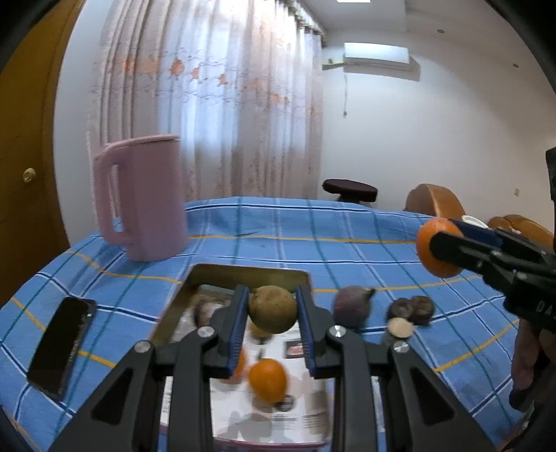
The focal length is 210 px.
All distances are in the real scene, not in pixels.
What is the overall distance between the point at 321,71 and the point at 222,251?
103.74 inches

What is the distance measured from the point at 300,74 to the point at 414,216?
1.984 m

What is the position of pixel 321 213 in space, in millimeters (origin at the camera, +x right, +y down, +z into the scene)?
(109, -54, 459)

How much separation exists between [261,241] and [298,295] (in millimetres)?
310

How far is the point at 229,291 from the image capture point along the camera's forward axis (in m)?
0.273

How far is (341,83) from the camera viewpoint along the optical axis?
6.611 feet

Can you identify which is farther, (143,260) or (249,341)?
(143,260)

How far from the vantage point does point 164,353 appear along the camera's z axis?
6.7 cm

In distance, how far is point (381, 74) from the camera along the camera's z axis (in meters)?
1.731

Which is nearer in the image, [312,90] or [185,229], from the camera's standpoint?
[185,229]

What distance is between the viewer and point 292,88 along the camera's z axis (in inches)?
64.70

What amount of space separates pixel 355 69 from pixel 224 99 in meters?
1.964

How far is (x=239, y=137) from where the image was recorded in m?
1.322

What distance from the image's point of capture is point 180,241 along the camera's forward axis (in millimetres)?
367

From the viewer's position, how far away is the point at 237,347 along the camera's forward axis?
7.7cm

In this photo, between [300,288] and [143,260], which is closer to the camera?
[300,288]

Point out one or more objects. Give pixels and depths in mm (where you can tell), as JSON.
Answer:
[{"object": "pink jug", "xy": [142, 198], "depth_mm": 294}, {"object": "brown-green round fruit", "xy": [273, 308], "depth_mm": 102}, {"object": "black phone", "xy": [63, 344]}, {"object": "purple fruit", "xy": [353, 306], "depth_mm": 212}, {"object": "open metal tin", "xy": [243, 275], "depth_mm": 262}, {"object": "blue checked tablecloth", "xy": [313, 229], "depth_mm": 443}]

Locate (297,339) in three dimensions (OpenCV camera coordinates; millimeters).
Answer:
(28, 108, 208)
